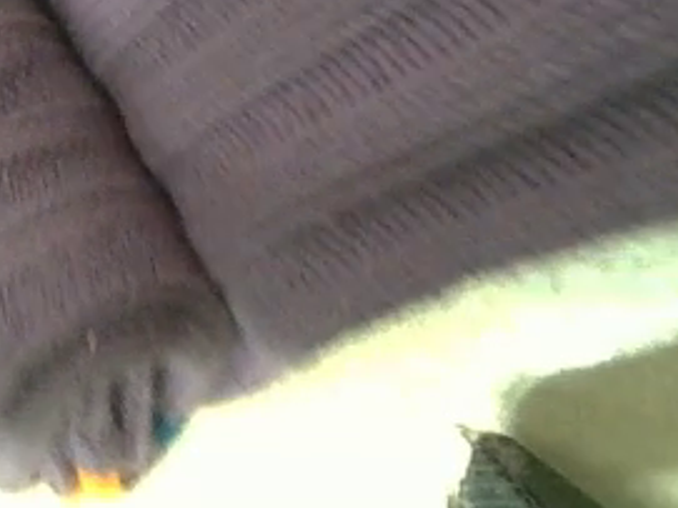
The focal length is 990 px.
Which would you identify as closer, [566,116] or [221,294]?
[566,116]

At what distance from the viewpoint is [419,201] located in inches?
3.73

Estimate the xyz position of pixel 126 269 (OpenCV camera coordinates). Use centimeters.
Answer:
(-2.2, 0.2, 10.1)

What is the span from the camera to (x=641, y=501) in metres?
0.098

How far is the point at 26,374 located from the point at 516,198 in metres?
0.050

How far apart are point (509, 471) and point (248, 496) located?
56mm

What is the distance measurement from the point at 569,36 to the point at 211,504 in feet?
0.299

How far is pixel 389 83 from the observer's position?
90 millimetres

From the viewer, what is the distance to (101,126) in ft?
0.350

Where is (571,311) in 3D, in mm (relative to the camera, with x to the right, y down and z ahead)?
(20, 5, 94)

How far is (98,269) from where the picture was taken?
0.100 m

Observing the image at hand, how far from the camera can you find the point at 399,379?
4.37 inches

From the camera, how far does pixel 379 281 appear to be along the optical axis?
0.327 ft

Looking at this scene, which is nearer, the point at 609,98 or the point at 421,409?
the point at 609,98

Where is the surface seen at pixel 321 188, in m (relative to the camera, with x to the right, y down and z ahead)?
(-0.002, -0.007, 0.099)

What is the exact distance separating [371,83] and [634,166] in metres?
0.023

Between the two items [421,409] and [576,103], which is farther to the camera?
[421,409]

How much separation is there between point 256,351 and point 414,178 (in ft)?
0.094

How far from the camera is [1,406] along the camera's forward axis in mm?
98

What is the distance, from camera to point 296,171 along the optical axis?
100mm
